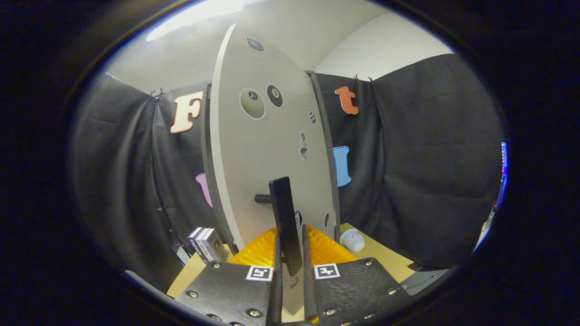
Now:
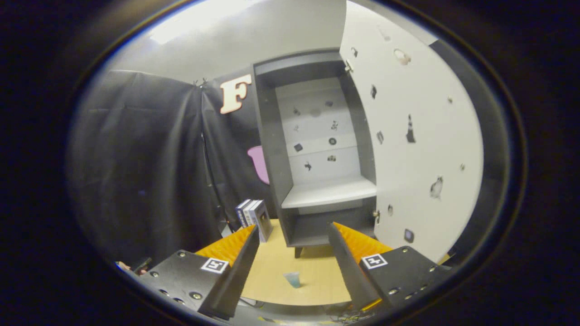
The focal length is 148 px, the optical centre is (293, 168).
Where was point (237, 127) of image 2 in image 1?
[185, 150]
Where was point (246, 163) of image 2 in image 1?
[195, 189]
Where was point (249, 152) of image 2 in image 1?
[197, 177]
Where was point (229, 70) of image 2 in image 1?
[187, 83]
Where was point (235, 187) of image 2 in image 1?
[186, 213]
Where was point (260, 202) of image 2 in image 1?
[211, 230]
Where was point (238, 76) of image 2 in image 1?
[194, 91]
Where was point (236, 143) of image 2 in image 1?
[184, 167]
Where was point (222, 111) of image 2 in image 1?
[172, 130]
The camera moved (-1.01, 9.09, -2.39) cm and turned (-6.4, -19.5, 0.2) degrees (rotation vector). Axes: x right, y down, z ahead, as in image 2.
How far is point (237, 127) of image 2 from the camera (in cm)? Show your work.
Match in image 1: (185, 150)
Lens distortion: too large to triangulate
Depth by eye ≈ 90.7 cm
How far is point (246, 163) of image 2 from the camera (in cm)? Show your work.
Match in image 1: (195, 189)
Lens distortion: too large to triangulate
Depth by eye ≈ 93.5 cm
